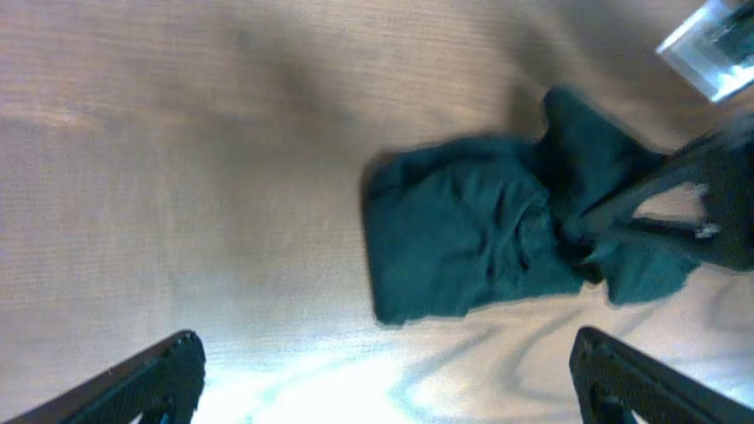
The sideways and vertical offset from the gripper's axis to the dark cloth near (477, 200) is 7.8 centimetres right and 5.3 centimetres down.
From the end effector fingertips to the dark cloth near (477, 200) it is 22.7 centimetres.
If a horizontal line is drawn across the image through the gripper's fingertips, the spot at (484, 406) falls below it.
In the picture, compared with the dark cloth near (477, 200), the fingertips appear lower.
